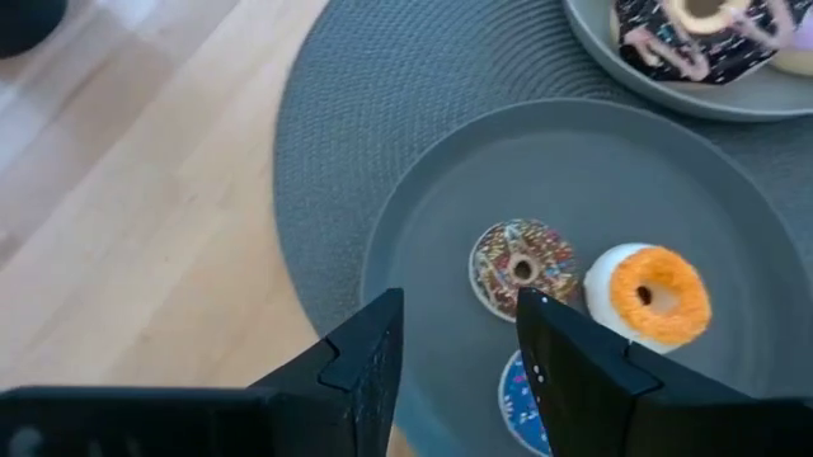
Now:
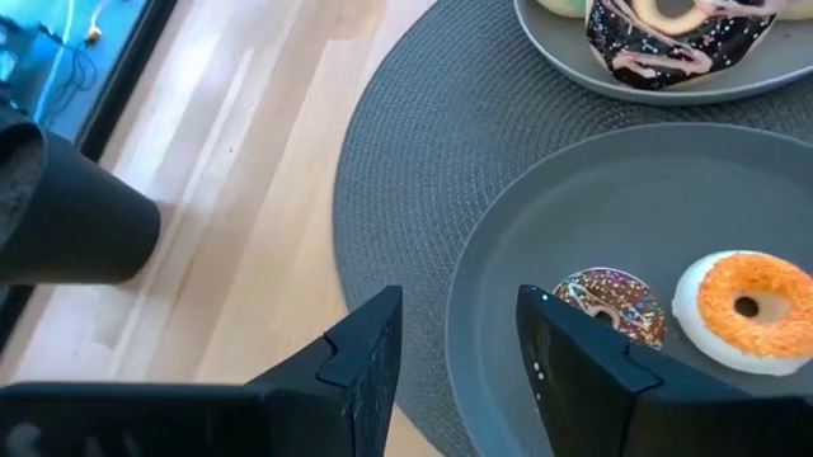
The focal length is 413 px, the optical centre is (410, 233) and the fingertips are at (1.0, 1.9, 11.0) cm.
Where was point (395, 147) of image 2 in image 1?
[381, 34]
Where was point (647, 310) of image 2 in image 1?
[567, 271]
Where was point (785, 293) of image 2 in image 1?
[679, 291]
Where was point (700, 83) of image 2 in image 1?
[688, 89]
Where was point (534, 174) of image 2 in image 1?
[504, 115]
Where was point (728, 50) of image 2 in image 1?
[726, 67]
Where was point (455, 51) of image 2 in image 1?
out of view
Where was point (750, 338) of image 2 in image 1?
[640, 318]
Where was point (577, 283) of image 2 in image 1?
[514, 228]
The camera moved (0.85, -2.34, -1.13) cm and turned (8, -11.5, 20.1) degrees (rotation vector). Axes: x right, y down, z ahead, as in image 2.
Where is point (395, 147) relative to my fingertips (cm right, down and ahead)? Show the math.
In image 1: (381, 34)
Lens distortion: small
Corrected for the turn = (381, 34) rotated by (-8, 11.5, -20.1) degrees = (409, 108)
Disparity in y = 108 - 147 = -39 px
Pixels from centre = 108 - 233 = -125 px
Depth = (focal length * move down - pixels from centre * move ahead) / disparity = (413 * (-2.34) - (-125) * (-1.13)) / (-39) = (-966.42 - 141.25) / (-39) = -1107.67 / (-39) = 28.4 cm
Right of the camera = (x - centre x) * depth / focal length = (395 - 410) * 28.4 / 413 = -1.0 cm
Down from the camera = (y - centre y) * depth / focal length = (147 - 233) * 28.4 / 413 = -5.9 cm
From the fingertips = (right, down, depth) - fingertips = (-1.0, -5.9, 28.4) - (1.0, 1.9, 11.0) = (-2.0, -7.8, 17.4) cm
Would closing now pinch that exact spot? no
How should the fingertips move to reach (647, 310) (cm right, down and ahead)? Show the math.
In image 1: (567, 271)
Lens distortion: small
Corrected for the turn = (567, 271) rotated by (-8, 11.5, -20.1) degrees = (688, 257)
Disparity in y = 257 - 310 = -53 px
Pixels from centre = 257 - 233 = 24 px
Depth = (focal length * move down - pixels from centre * move ahead) / disparity = (413 * (-2.34) - 24 * (-1.13)) / (-53) = (-966.42 - (-27.12)) / (-53) = -939.3 / (-53) = 17.7 cm
Right of the camera = (x - centre x) * depth / focal length = (647 - 410) * 17.7 / 413 = 10.2 cm
Down from the camera = (y - centre y) * depth / focal length = (310 - 233) * 17.7 / 413 = 3.3 cm
From the fingertips = (right, down, depth) - fingertips = (10.2, 3.3, 17.7) - (1.0, 1.9, 11.0) = (9.2, 1.4, 6.7) cm
Would closing now pinch that exact spot? no
